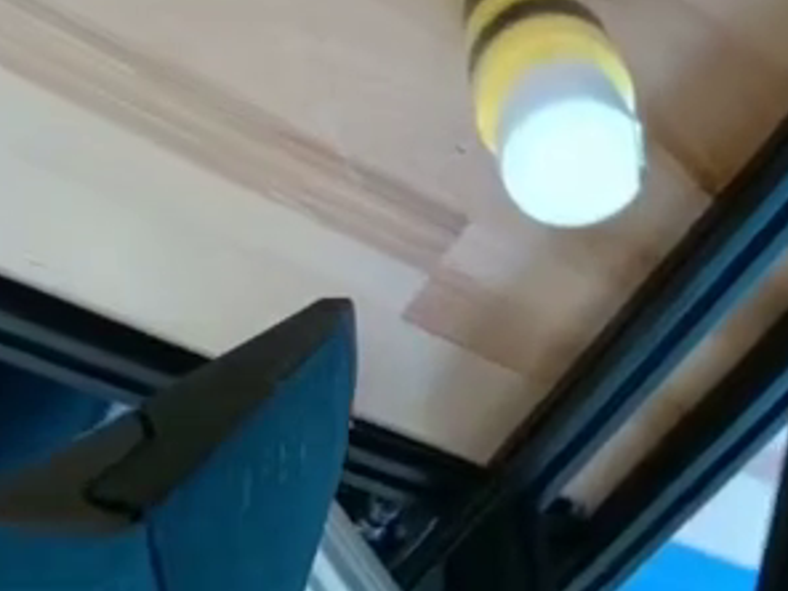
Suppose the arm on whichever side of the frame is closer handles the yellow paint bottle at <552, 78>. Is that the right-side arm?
yes
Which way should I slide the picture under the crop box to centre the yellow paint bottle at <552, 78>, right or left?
left
